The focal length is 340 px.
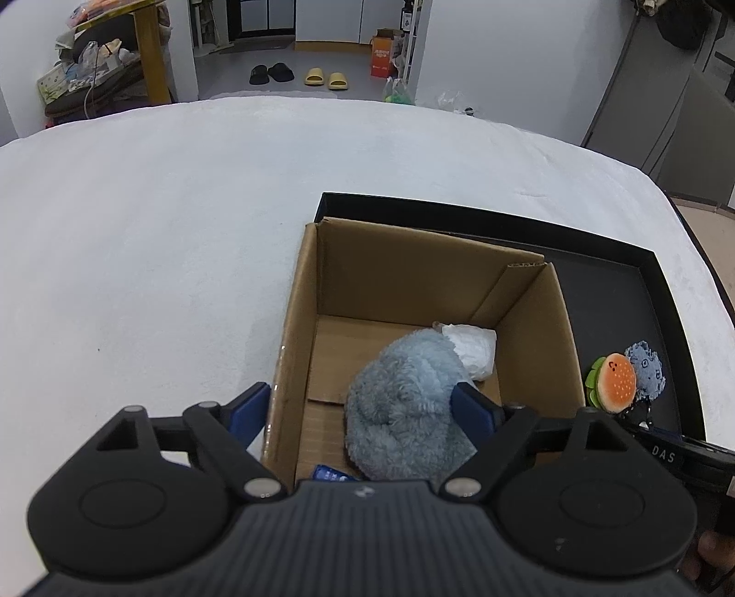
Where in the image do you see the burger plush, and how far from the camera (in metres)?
(613,379), 0.216 metres

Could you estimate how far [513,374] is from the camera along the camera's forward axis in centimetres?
21.4

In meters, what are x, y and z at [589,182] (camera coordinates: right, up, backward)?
(0.369, 0.201, -0.448)

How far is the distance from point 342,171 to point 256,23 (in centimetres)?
297.3

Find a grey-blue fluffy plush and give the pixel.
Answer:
[400, 413]

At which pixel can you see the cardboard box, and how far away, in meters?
[414, 271], 0.206 meters

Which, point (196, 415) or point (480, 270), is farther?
point (480, 270)

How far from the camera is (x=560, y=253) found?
1.065 ft

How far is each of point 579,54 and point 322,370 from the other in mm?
1627

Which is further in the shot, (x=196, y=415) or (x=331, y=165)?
(x=331, y=165)

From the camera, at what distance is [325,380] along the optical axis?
0.738 feet

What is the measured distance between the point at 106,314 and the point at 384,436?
0.878 feet

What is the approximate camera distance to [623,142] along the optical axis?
1.021 m

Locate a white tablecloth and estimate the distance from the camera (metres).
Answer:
(161, 276), 0.277 metres

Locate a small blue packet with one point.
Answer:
(331,473)

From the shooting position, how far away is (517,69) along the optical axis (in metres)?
1.081

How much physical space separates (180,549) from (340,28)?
2.668 meters

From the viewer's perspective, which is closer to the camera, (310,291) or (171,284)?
(310,291)

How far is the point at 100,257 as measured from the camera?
0.285 metres

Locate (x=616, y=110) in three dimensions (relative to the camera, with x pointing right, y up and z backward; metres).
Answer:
(1.115, 0.853, -1.018)

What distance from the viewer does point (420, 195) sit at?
0.369 m

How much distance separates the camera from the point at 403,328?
0.821ft
